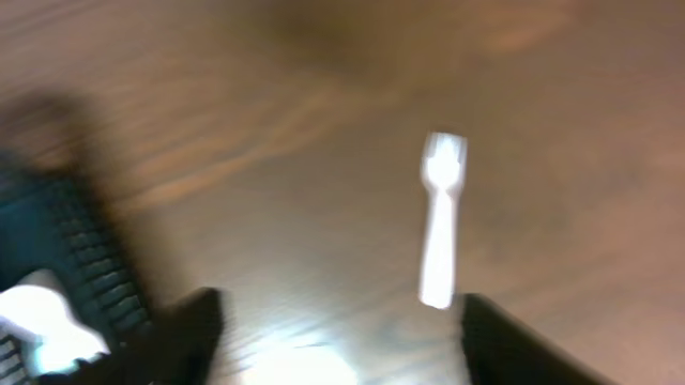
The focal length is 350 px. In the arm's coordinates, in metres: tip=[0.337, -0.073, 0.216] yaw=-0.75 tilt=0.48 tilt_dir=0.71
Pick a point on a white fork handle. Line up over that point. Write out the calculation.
White fork handle: at (436, 289)
Going straight down, the gripper lands at: (326, 239)
Offset right in the image: about 0.104 m
Offset up in the image: about -0.047 m
Image right, in the arm's axes = (cos(yaw), sin(yaw)) = (cos(-0.75), sin(-0.75)) = (0.732, -0.682)
Image up, in the arm's axes = (-sin(yaw), cos(yaw)) = (0.682, 0.732)
Move = offset right * image right + offset up * image up = 0.104 * (0.732, -0.682) + (-0.047) * (0.682, 0.732) = (0.044, -0.105) m
New position = tip + move = (0.337, -0.073) + (0.044, -0.105) = (0.381, -0.178) m
Distance to move = sqrt(0.044^2 + (-0.105)^2) = 0.114 m
Lined up to begin with (within 0.02 m)? 0.114 >= 0.02, so no
